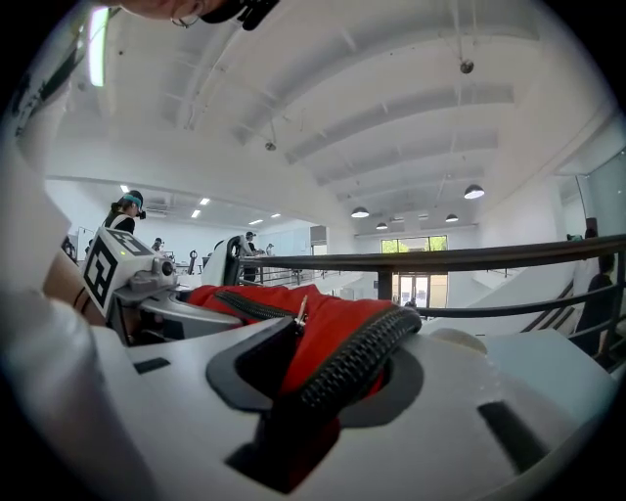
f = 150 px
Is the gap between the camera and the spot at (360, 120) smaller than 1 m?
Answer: No.
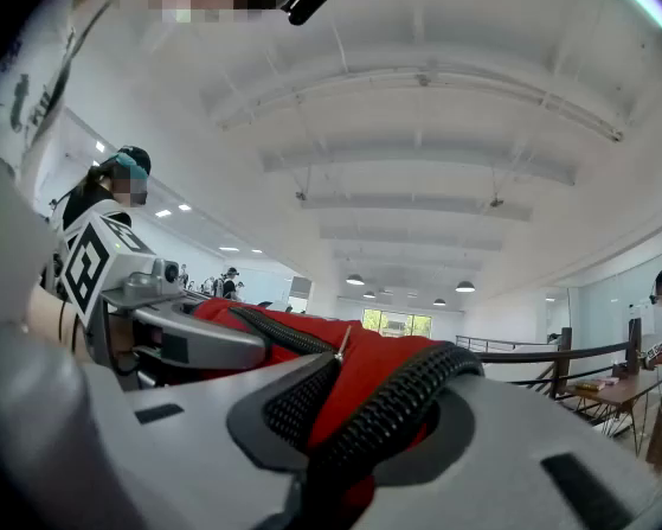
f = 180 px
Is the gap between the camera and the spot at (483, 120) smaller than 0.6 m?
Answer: No.
